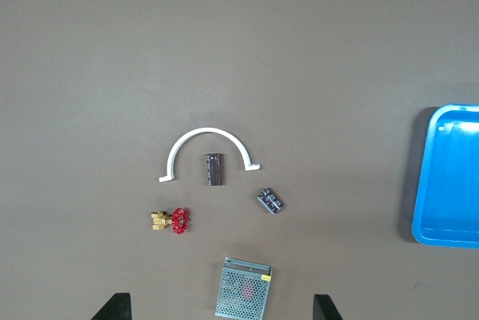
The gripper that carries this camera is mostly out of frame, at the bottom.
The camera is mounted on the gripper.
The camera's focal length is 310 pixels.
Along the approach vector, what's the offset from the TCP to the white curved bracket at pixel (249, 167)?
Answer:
Close to 43.7 cm.
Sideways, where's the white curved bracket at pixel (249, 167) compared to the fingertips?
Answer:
From here, 2.4 cm to the right.
